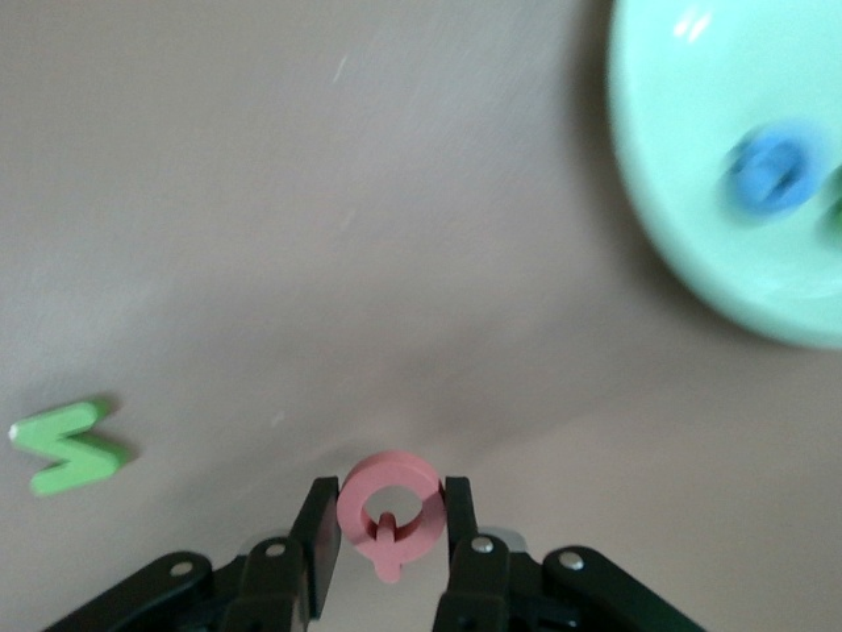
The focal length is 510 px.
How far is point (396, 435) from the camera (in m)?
0.205
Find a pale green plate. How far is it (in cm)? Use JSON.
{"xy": [684, 173], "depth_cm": 19.0}
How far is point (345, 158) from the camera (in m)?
0.185
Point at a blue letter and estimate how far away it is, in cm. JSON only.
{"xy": [774, 173], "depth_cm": 18.9}
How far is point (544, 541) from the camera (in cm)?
21.8
